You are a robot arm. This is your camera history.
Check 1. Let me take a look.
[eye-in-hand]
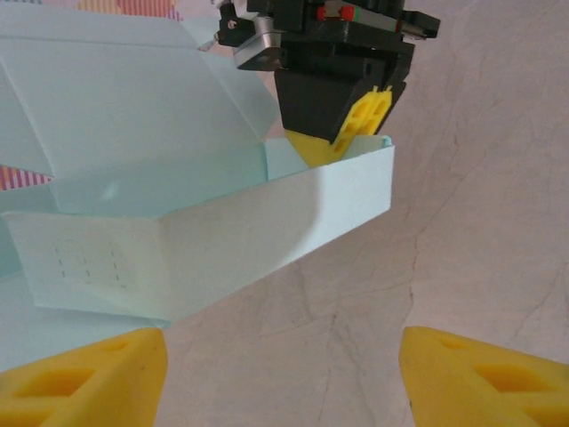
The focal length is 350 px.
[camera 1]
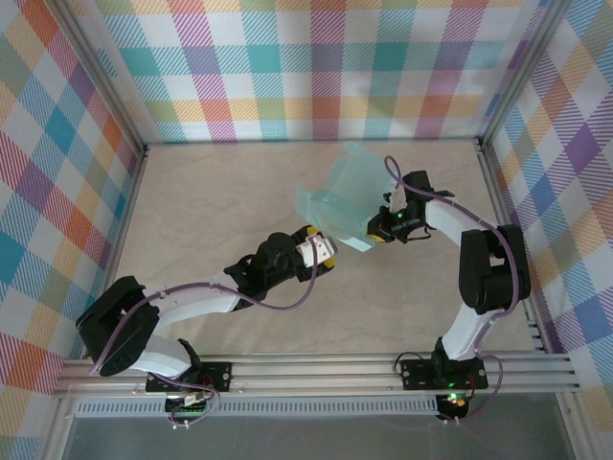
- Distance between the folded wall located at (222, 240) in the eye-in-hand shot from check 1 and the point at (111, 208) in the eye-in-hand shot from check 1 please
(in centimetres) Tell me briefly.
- 10.3 cm or so.
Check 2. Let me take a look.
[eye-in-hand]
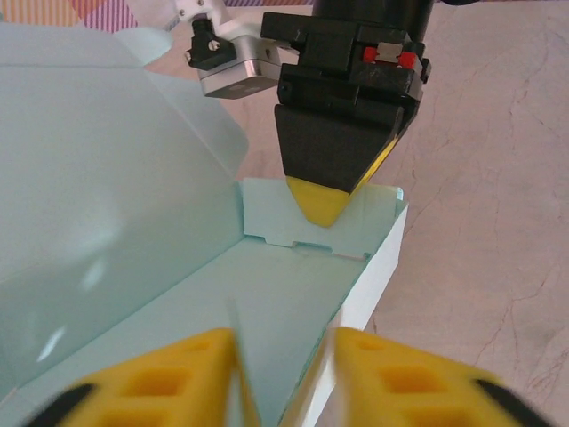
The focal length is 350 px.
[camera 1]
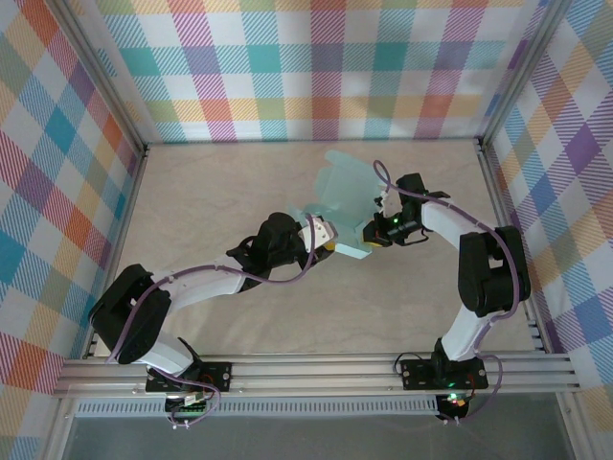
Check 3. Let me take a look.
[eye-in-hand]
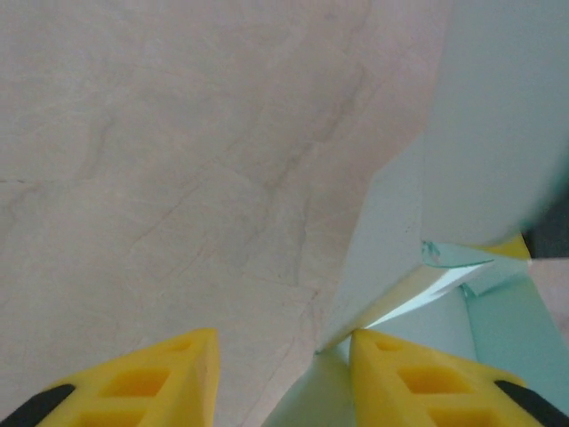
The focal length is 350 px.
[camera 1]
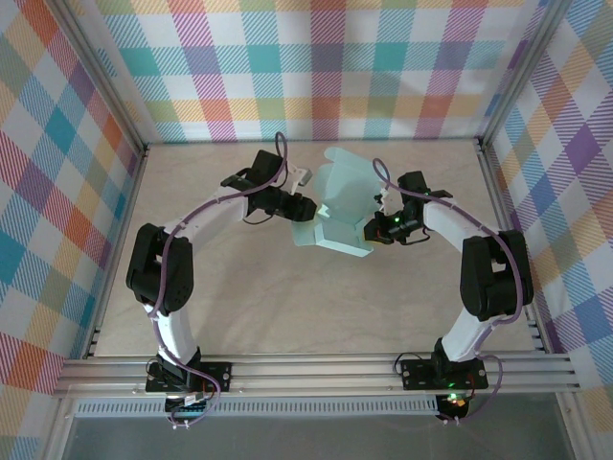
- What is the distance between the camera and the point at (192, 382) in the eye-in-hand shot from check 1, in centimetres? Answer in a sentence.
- The camera is 26.3 cm from the point at (192, 382) in the eye-in-hand shot from check 1.
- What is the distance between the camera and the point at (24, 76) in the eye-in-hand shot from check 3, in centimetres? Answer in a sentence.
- Its depth is about 19.1 cm.
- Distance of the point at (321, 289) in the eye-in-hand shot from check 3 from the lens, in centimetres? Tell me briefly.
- Looks like 25.3 cm.
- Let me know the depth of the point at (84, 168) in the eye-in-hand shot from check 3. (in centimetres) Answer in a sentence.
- It's roughly 19.7 cm from the lens.
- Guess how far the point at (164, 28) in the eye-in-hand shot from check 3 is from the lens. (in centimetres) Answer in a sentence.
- The point at (164, 28) in the eye-in-hand shot from check 3 sits about 23.3 cm away.
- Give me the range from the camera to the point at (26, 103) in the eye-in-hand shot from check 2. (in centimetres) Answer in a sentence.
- It's roughly 15.8 cm from the lens.
